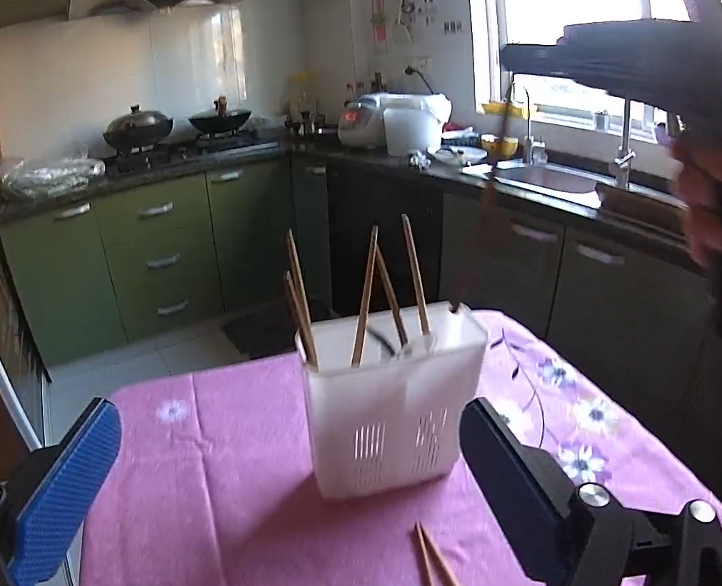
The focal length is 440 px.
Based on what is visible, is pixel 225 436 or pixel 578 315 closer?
pixel 225 436

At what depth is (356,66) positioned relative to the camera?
6.627 feet

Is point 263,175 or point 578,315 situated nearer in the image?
point 578,315

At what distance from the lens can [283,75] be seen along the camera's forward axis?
228.2 cm

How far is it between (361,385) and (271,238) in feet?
5.715

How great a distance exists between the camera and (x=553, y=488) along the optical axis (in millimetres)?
80

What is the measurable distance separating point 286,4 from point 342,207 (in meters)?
1.442

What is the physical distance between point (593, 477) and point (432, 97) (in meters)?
1.342

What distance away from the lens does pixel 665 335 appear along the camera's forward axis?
0.792 metres

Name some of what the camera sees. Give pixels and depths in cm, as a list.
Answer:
- sink (551, 178): 132.3 cm
- white slotted utensil holder (394, 410): 33.1 cm

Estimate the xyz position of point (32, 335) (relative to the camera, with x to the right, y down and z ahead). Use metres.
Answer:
(-1.338, 0.184, 1.435)

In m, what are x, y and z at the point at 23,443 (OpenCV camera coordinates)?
(-1.029, 0.488, 1.010)

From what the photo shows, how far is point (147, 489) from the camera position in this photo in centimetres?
36.6

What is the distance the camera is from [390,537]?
1.109 feet

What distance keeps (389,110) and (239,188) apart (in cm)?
73.4

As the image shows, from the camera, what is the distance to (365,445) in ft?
1.124

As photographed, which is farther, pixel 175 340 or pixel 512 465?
pixel 175 340

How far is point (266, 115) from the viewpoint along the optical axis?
2301 mm
